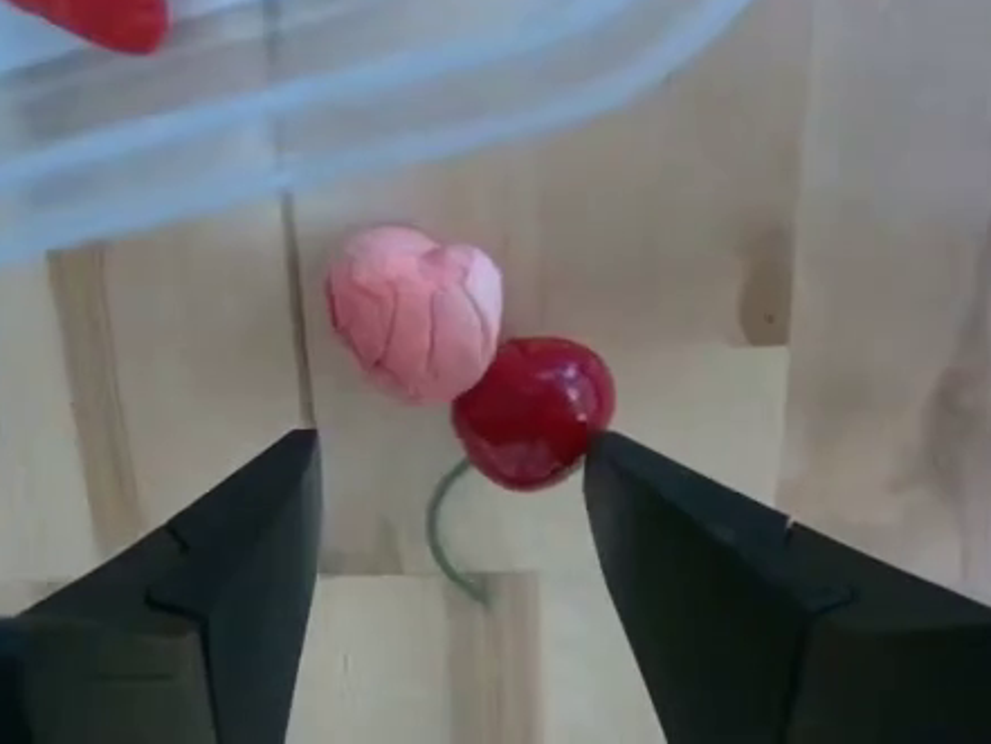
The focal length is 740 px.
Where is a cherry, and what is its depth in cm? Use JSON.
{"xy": [535, 412], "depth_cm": 11.6}
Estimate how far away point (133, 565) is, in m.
0.07
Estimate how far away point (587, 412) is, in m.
0.12
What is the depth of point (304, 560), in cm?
9.0
